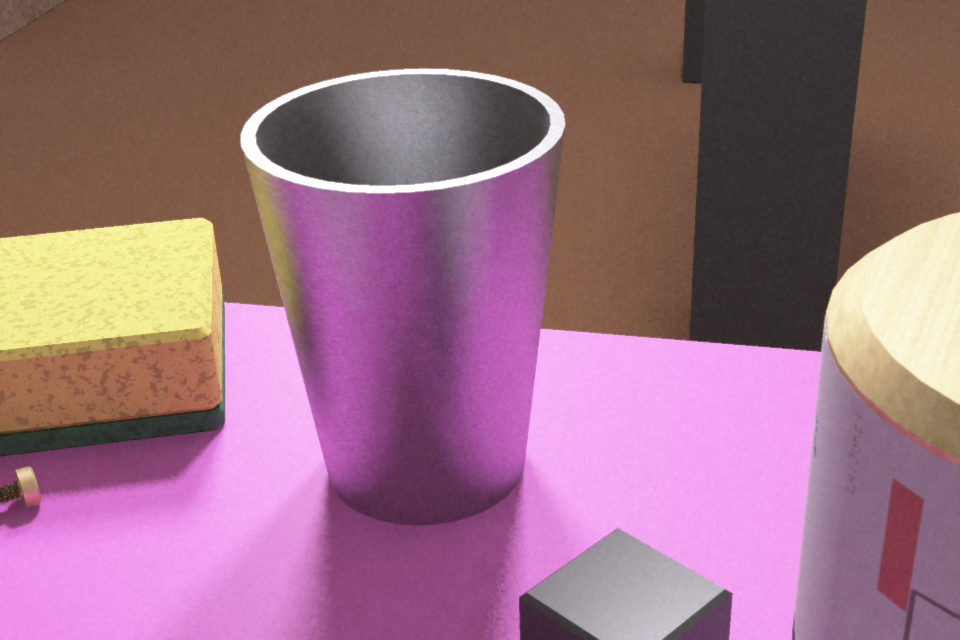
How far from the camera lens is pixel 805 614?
0.638 ft

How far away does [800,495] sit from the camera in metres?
0.319

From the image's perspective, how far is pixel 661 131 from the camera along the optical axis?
7.082ft

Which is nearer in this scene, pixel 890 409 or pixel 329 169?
pixel 890 409

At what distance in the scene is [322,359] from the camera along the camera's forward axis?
29.4 centimetres

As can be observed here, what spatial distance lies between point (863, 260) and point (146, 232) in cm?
24.5

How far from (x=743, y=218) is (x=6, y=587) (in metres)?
1.152

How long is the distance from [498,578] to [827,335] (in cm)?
13.8

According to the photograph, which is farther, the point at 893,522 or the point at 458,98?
the point at 458,98

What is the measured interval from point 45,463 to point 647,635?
0.565 ft

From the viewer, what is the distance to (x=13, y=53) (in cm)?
261.0

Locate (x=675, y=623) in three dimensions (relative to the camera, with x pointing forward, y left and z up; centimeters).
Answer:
(24.3, -3.5, -5.4)

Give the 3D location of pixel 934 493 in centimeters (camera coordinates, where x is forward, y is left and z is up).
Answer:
(15.7, -5.3, -2.0)

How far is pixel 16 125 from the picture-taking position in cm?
228.2

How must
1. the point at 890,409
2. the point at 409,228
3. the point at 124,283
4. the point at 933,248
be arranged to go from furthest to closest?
the point at 124,283, the point at 409,228, the point at 933,248, the point at 890,409

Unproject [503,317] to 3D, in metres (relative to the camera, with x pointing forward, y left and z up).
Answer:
(0.288, -0.005, 0.001)

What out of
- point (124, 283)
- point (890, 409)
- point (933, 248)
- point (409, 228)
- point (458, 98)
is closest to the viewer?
point (890, 409)

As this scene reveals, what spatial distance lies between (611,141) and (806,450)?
5.997 ft

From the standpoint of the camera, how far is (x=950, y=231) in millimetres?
192

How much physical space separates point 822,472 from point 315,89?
170mm

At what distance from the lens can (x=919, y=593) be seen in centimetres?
16.4

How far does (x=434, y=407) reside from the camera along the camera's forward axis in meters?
0.293

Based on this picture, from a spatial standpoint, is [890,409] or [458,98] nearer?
[890,409]
